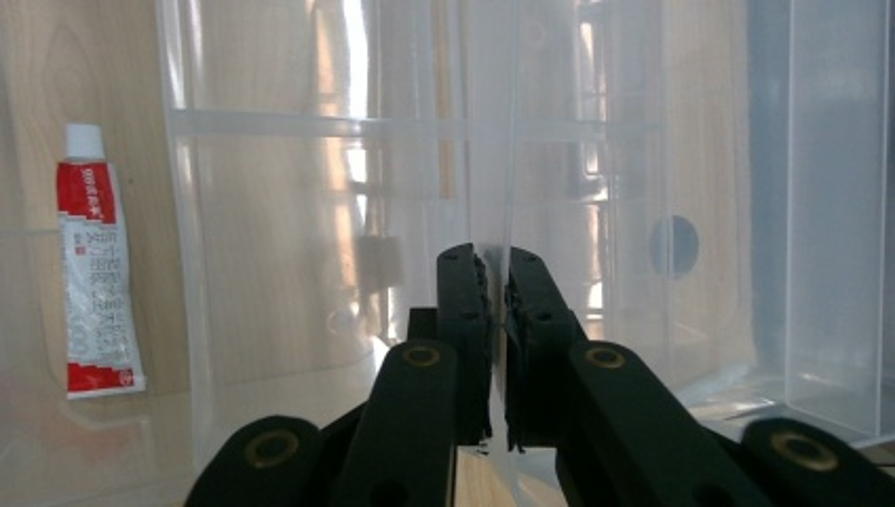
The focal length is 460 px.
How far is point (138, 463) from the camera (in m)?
0.245
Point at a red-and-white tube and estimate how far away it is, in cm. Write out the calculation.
Location: (96, 275)
Opposite edges: (93, 124), (106, 394)
Apparent size = √((106 - 93)² + (394 - 124)²) = 270 px
Physical size ≈ 13.6 cm
Distance from the camera = focal length × physical size / apparent size = 460 × 13.6 / 270 = 23.2 cm
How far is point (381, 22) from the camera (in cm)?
27.5
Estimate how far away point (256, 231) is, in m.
0.259
